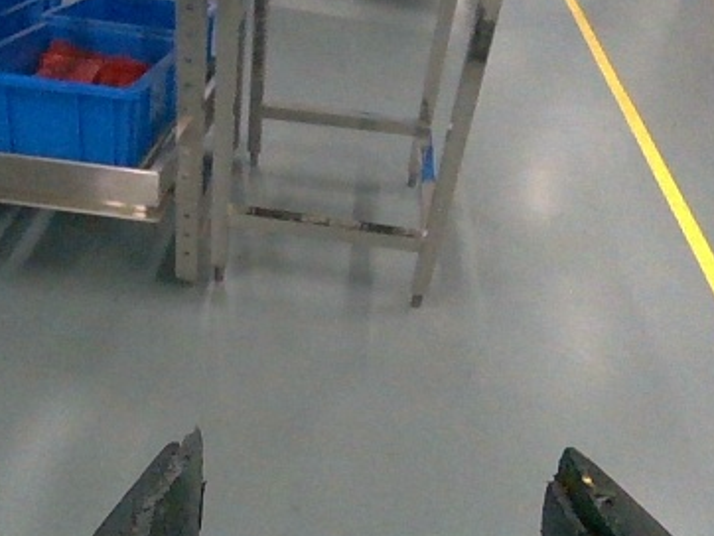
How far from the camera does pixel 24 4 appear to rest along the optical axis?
1944 millimetres

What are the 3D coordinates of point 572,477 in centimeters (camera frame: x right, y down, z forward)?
(2.5, 2.4, 9.3)

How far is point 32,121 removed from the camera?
1463 millimetres

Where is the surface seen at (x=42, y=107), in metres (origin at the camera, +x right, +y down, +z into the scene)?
(-0.578, -0.296, 1.449)

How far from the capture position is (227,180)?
171.6cm

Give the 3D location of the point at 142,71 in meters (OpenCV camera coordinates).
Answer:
(-0.484, -0.443, 1.799)

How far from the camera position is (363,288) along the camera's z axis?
75.40 inches

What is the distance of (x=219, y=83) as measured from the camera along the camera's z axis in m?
1.581

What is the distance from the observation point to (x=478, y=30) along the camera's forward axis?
1.494m

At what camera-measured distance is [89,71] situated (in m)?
1.749

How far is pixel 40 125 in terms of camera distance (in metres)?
1.465

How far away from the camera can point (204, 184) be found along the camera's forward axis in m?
1.766
